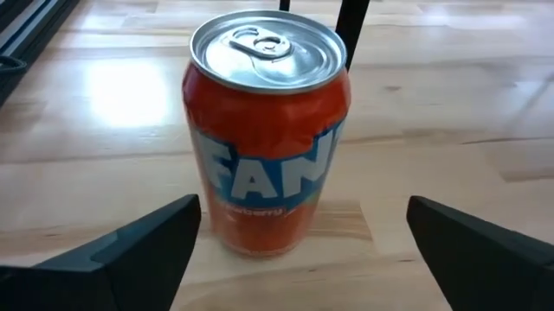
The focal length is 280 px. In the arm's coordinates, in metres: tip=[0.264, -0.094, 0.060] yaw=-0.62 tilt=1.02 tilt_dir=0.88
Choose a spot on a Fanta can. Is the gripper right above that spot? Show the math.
Fanta can: pixel (266, 130)
Spot straight below the gripper: (283, 267)
Offset right in the image ≈ -0.017 m
Offset up in the image ≈ 0.016 m
Image right, in the arm's axes = (cos(yaw), sin(yaw)) = (cos(-0.62), sin(-0.62)) = (0.814, -0.581)
Image up, in the arm's axes = (-sin(yaw), cos(yaw)) = (0.581, 0.814)
Move = offset right × image right + offset up × image up = -0.017 × (0.814, -0.581) + 0.016 × (0.581, 0.814) = (-0.005, 0.023) m
New position = tip + move = (0.264, -0.094) + (-0.005, 0.023) = (0.259, -0.071) m
Distance to move = √((-0.005)² + 0.023²) = 0.024 m
Lined up (within 0.02 m)? 0.024 ≥ 0.02, so no
